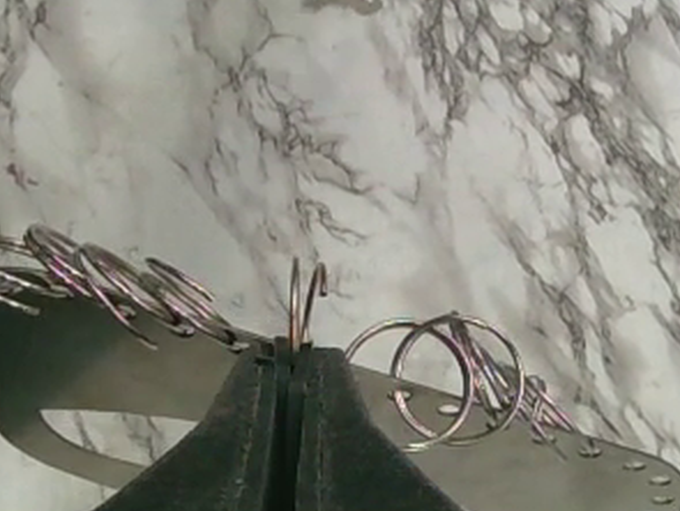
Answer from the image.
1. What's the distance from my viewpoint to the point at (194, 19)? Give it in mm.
438 millimetres
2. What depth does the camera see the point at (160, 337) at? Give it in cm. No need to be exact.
15 centimetres
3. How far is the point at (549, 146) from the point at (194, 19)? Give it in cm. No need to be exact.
19 centimetres
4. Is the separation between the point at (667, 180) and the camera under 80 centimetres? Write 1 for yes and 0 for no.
1
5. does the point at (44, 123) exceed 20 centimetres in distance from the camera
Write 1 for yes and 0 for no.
1
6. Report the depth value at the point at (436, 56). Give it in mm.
482 millimetres
